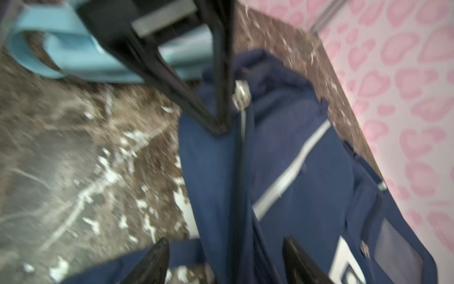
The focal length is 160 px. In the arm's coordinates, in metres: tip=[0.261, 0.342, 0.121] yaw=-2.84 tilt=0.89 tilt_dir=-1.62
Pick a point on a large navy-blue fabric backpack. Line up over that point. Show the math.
Large navy-blue fabric backpack: pixel (317, 204)
Where the gripper would land: (188, 219)
Gap right in the image ≈ 0.141 m
Gap up in the image ≈ 0.017 m
Image right, in the arm's axes = (cos(yaw), sin(yaw)) = (cos(-2.84), sin(-2.84)) = (-0.955, -0.297)
Image up, in the arm's axes = (-sin(yaw), cos(yaw)) = (0.297, -0.955)
Move = gap right * image right + gap up * image up = 0.141 * (-0.955, -0.297) + 0.017 * (0.297, -0.955) = (-0.130, -0.058) m
Target = tip + move = (0.261, 0.342) + (-0.130, -0.058) = (0.131, 0.284) m
Distance to move = sqrt((-0.130)^2 + (-0.058)^2) = 0.142 m
Lined up before the move (within 0.02 m)? 0.142 >= 0.02, so no
